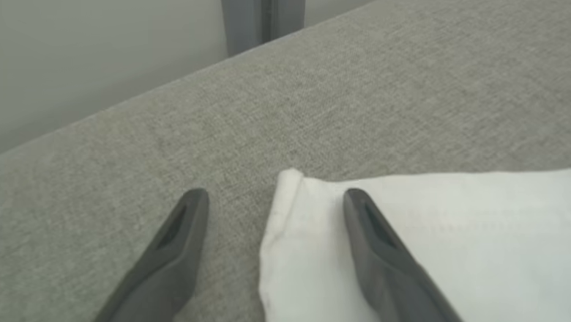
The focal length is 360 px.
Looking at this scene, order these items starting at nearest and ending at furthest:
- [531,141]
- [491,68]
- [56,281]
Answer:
[56,281], [531,141], [491,68]

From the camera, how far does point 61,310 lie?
8.3 centimetres

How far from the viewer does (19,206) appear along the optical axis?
102mm

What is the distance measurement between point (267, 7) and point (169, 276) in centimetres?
39.7

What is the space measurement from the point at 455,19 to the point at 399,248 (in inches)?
4.58

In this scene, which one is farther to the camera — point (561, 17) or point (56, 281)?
point (561, 17)

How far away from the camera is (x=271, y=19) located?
0.43 meters

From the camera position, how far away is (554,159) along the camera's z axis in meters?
0.10

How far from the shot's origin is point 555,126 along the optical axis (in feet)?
0.37

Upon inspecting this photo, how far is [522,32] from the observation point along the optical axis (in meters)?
0.14

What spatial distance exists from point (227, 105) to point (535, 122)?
0.10m

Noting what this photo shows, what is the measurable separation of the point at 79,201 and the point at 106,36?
31.4 centimetres

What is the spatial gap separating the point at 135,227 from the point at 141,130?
0.04 meters

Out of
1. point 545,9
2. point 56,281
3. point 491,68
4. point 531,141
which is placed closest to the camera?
point 56,281

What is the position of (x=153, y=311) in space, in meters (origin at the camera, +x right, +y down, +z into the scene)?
(-0.025, 0.029, 0.068)

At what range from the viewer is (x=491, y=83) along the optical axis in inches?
4.98

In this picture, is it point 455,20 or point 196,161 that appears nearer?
point 196,161

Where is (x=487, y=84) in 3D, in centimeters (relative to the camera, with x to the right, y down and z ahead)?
(7.2, -2.7, 12.7)

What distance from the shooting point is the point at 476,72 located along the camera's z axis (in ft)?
0.43

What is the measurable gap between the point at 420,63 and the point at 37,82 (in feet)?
1.24

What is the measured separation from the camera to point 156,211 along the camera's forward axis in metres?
0.10

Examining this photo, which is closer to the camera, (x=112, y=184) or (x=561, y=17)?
(x=112, y=184)

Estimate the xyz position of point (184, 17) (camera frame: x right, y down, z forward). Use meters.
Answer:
(-0.107, -0.152, 0.386)
